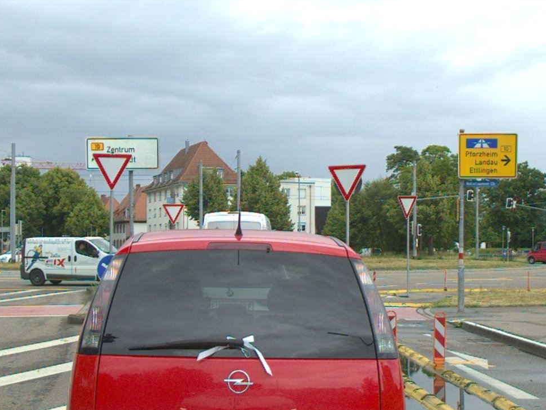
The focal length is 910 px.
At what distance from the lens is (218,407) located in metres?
3.86

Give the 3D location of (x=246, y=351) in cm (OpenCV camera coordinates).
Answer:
(-11, 60, 387)

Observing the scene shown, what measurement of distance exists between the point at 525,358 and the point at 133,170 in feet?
40.0

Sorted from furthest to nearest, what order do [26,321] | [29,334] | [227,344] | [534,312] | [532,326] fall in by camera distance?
[534,312] → [26,321] → [532,326] → [29,334] → [227,344]

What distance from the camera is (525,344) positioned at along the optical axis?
15.6m

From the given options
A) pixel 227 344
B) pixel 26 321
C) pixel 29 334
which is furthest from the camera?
pixel 26 321

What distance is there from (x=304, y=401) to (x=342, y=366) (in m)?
0.23

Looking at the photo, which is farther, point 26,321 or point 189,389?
point 26,321

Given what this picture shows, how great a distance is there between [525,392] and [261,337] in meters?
7.23

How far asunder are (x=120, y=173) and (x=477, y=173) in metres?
9.64

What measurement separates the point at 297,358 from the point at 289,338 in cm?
9

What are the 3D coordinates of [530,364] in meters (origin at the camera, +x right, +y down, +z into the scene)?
(3.63, 2.15, 12.92)

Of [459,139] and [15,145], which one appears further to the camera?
[15,145]

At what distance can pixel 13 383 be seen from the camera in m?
10.5

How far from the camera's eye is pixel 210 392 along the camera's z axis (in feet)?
12.6

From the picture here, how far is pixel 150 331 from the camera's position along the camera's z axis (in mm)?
3963

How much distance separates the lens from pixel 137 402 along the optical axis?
386 cm

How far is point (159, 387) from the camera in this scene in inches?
153

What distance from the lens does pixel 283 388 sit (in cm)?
388

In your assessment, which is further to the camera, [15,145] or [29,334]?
[15,145]

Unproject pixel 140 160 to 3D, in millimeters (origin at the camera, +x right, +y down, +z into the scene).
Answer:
(-3370, -1065, 23132)

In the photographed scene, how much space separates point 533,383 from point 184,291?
781 cm

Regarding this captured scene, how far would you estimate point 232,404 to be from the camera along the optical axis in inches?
151
